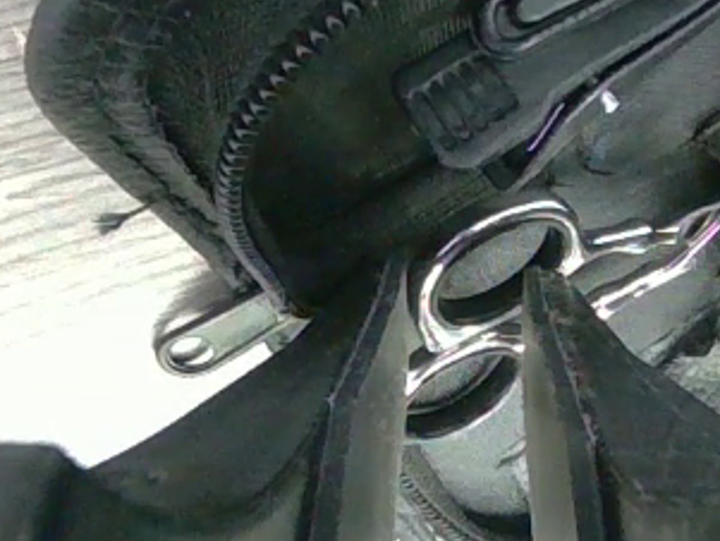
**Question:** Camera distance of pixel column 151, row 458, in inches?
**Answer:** about 3.2 inches

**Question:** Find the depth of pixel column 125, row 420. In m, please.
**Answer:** about 0.166 meters

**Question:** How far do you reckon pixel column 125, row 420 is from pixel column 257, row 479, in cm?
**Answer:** about 9.8 centimeters

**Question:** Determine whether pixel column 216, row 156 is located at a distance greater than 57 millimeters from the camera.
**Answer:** yep

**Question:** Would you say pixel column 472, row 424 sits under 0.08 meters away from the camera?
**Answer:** nope

